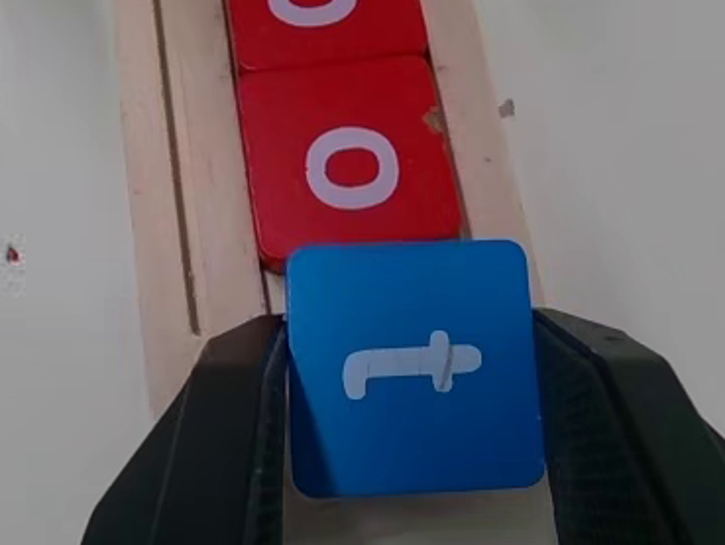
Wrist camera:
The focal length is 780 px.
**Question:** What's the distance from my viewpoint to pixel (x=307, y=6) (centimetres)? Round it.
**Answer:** 11 centimetres

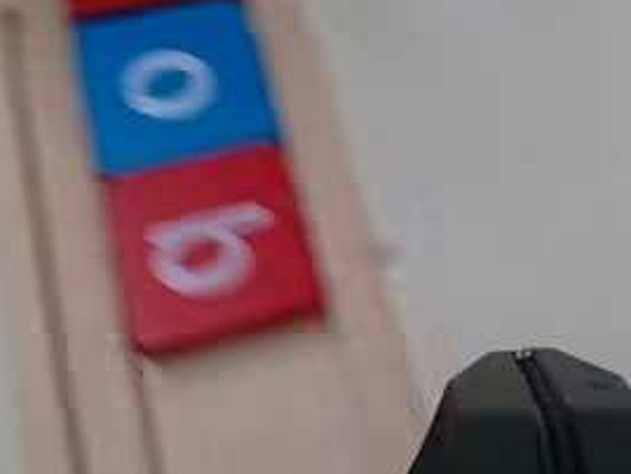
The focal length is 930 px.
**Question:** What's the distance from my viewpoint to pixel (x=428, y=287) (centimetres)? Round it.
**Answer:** 15 centimetres

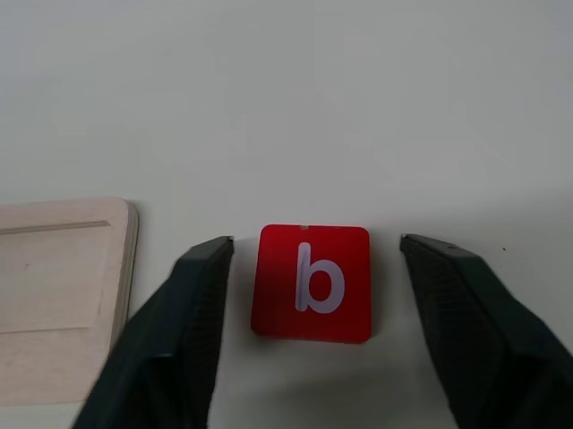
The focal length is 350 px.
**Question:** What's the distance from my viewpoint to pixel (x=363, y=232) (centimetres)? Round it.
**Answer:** 10 centimetres

